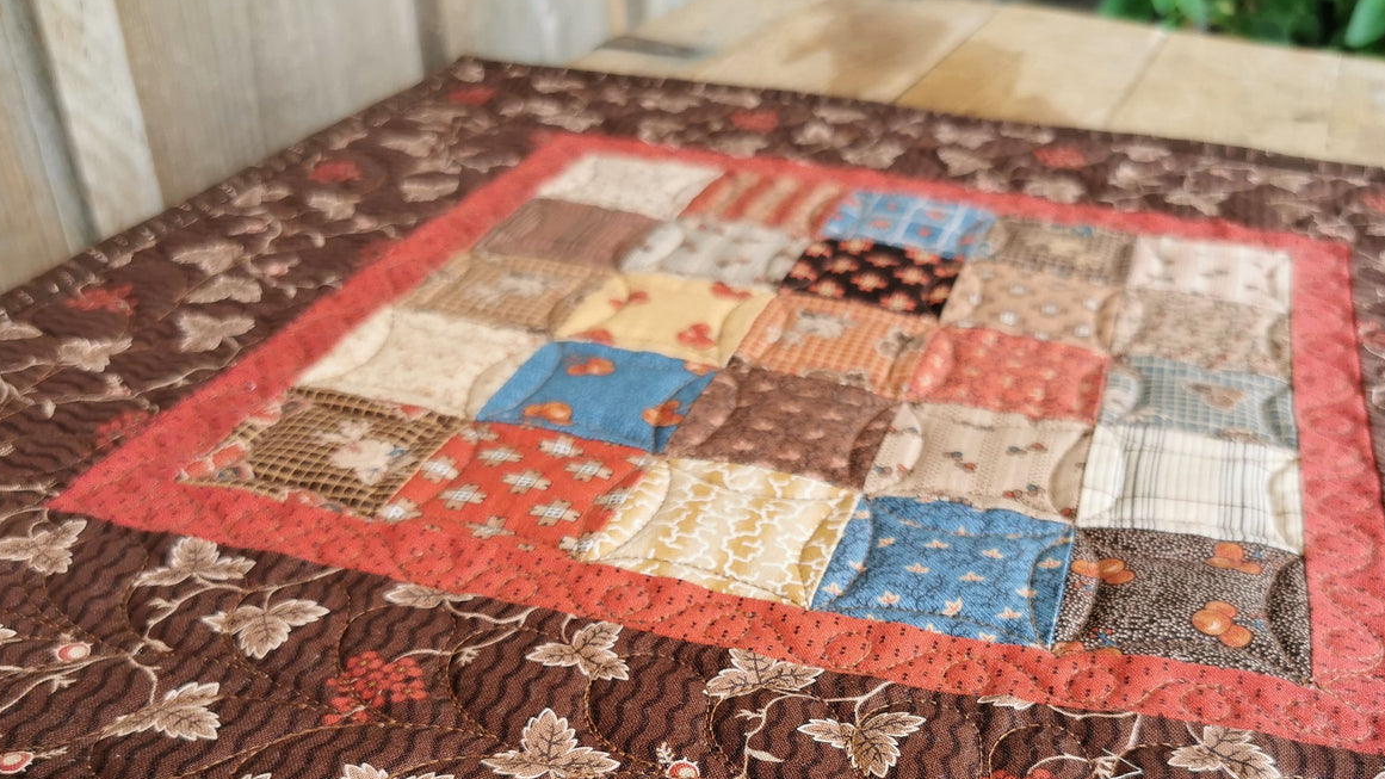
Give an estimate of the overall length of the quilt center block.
27.5 cm

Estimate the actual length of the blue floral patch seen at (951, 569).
4.6 cm

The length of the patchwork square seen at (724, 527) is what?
5.3 cm

